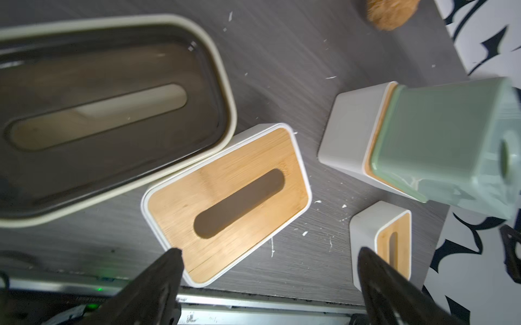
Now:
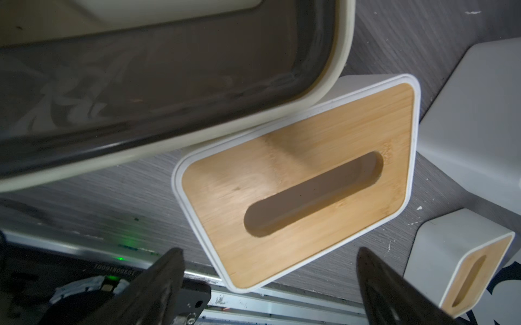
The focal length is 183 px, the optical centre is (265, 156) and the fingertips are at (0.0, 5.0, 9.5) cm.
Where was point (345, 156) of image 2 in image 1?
[256, 174]
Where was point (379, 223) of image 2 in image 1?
[295, 216]
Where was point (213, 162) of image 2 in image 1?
[167, 190]
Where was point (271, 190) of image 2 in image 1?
[209, 203]
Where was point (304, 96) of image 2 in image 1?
[216, 145]
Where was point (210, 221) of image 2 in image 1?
[169, 231]
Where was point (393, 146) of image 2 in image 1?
[287, 163]
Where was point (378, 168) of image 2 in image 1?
[283, 179]
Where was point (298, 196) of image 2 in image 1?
[230, 205]
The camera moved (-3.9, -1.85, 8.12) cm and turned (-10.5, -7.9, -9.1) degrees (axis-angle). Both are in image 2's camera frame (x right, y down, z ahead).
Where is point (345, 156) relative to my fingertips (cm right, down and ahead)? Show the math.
In image 1: (256, 174)
Lens distortion: small
Without the rotation = (256, 174) rotated by (10.5, 7.9, 9.1) degrees = (281, 141)
Parallax in x = 281 − 345 = -64 px
Pixels from centre = 281 − 265 = 16 px
Depth = (focal length × move right − pixels from centre × move ahead) ÷ parallax = (183 × (-3.9) − 16 × 8.12) ÷ (-64) = (-713.7 − 129.92) ÷ (-64) = -843.62 ÷ (-64) = 13.2 cm
Right of the camera = (x − centre x) × depth ÷ focal length = (345 − 265) × 13.2 ÷ 183 = 5.8 cm
Down from the camera = (y − centre y) × depth ÷ focal length = (156 − 156) × 13.2 ÷ 183 = 0.0 cm
Offset = (right, down, depth) − fingertips = (5.8, 0.0, 13.2) − (0.0, 5.0, 9.5) = (5.8, -5.0, 3.7) cm
If I closed now, would that point be between the fingertips? no
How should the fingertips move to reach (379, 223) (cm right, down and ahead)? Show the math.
In image 1: (295, 216)
Lens distortion: small
Without the rotation = (295, 216) rotated by (10.5, 7.9, 9.1) degrees = (312, 188)
Parallax in x = 312 − 379 = -67 px
Pixels from centre = 312 − 265 = 47 px
Depth = (focal length × move right − pixels from centre × move ahead) ÷ parallax = (183 × (-3.9) − 47 × 8.12) ÷ (-67) = (-713.7 − 381.64) ÷ (-67) = -1095.34 ÷ (-67) = 16.3 cm
Right of the camera ≈ 10.1 cm
Down from the camera ≈ 5.7 cm
Offset = (right, down, depth) − fingertips = (10.1, 5.7, 16.3) − (0.0, 5.0, 9.5) = (10.1, 0.7, 6.8) cm
If I closed now, would that point be between the fingertips? no
